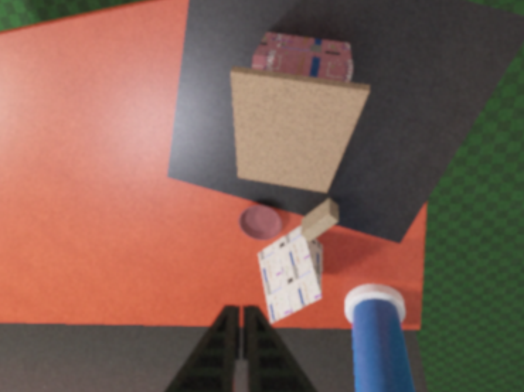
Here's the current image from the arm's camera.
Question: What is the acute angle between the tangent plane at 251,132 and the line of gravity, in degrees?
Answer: 58°

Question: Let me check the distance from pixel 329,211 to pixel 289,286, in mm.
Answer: 122 millimeters

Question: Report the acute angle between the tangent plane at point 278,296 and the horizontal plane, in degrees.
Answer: 65°

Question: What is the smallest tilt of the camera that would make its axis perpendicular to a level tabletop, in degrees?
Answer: 35°

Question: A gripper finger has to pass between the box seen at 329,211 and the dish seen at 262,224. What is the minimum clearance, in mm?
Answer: 28 millimeters

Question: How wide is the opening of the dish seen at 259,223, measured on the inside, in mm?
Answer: 59 millimeters

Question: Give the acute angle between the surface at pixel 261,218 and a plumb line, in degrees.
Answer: 90°

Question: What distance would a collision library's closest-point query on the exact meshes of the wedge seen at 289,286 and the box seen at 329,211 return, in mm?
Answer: 10 millimeters

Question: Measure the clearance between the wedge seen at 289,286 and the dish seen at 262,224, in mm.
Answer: 20 millimeters

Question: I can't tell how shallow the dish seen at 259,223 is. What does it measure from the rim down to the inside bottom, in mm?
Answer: 10 millimeters

